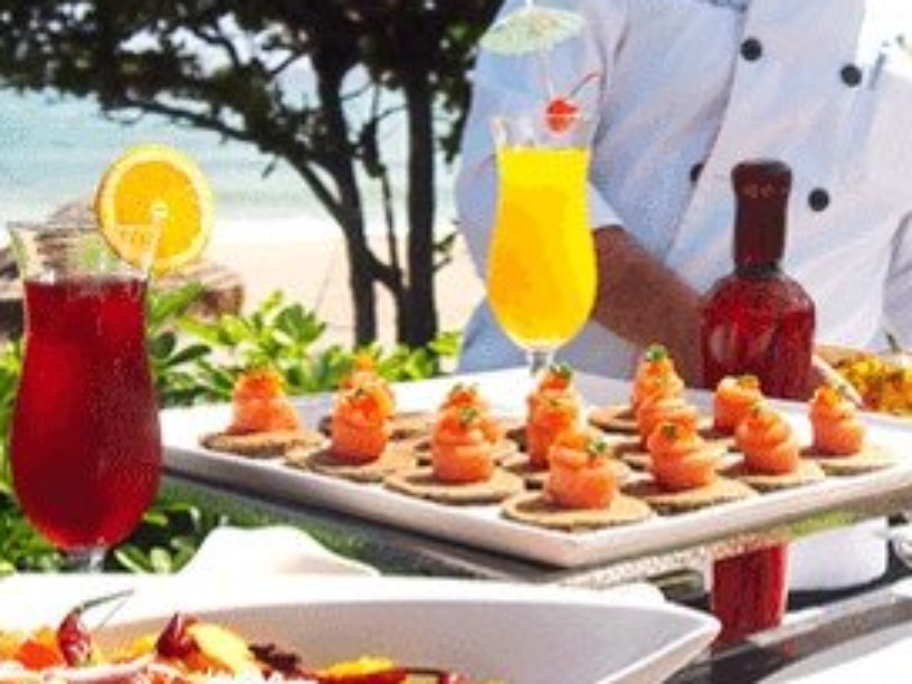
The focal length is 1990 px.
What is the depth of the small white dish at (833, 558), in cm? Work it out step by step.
Endpoints: (789, 572), (890, 548)
Actual span ≈ 13.1 cm
Span in the image = sqrt((890 - 789)^2 + (572 - 548)^2) = 104 px
Distance from the camera = focal length * actual span / span in the image = 1990 * 13.1 / 104 = 250.7 cm
